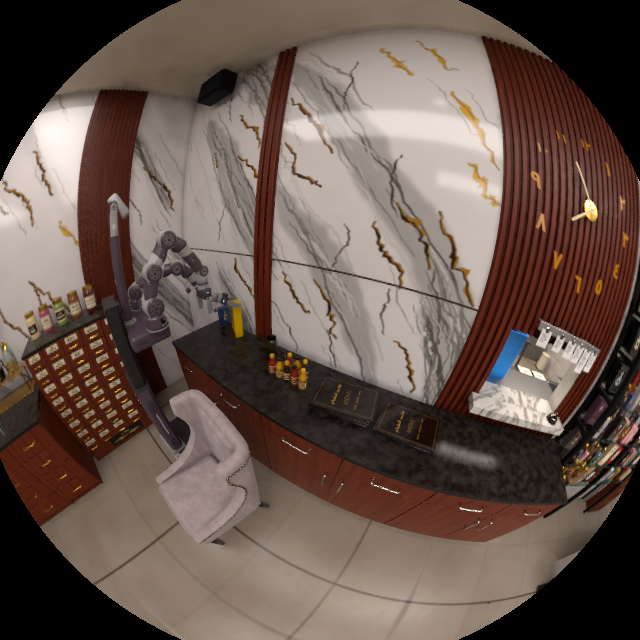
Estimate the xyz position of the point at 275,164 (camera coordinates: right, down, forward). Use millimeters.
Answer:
(-258, -900, 966)

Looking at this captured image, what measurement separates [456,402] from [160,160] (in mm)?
2906

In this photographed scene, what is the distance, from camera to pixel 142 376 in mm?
844

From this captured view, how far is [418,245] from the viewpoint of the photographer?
81.3cm

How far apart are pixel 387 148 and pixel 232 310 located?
1.35m

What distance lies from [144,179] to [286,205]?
1.46 m

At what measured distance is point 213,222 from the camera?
4.576ft

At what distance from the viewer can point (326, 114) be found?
72.8cm

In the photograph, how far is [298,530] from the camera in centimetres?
91.7

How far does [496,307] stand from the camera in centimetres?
70.7

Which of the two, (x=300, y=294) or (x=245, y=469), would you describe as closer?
(x=245, y=469)

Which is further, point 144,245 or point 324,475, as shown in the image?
point 144,245

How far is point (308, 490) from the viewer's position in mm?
1143

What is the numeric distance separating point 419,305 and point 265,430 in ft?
3.35

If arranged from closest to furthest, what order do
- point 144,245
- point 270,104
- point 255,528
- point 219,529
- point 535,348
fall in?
point 219,529, point 270,104, point 255,528, point 144,245, point 535,348

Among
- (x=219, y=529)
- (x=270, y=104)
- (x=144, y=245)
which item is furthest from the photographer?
(x=144, y=245)

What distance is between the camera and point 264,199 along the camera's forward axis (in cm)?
108.2

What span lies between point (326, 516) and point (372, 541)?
1.301 ft

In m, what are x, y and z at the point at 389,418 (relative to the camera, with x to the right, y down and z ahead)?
(0.337, 0.477, 0.904)

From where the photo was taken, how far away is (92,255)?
0.91 metres

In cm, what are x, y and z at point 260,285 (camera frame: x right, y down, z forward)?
(-39.1, -22.7, 133.1)

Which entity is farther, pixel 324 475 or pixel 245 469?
pixel 324 475

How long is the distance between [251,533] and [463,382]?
1.66 meters
